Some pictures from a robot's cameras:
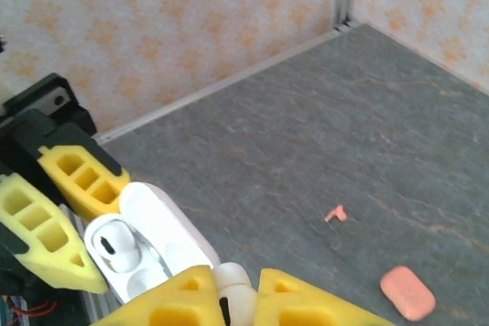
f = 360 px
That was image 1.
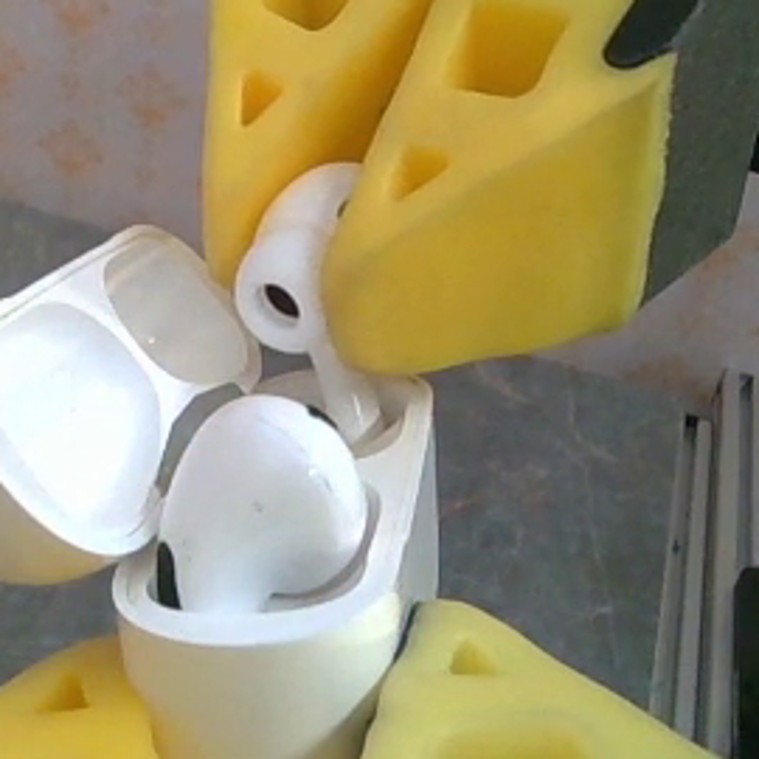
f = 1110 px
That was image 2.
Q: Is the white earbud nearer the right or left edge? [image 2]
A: Left.
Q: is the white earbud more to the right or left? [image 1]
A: Left.
